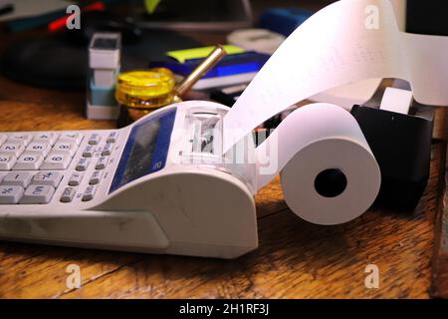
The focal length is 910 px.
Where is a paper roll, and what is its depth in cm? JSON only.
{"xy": [321, 164], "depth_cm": 63.1}
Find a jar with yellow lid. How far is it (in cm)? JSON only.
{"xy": [144, 91], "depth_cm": 78.4}
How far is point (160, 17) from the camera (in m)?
1.168
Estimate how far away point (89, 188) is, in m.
0.641
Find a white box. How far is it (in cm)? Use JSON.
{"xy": [105, 51], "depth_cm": 82.7}
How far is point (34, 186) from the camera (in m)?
0.643
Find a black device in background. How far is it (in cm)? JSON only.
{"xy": [398, 153], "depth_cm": 67.4}
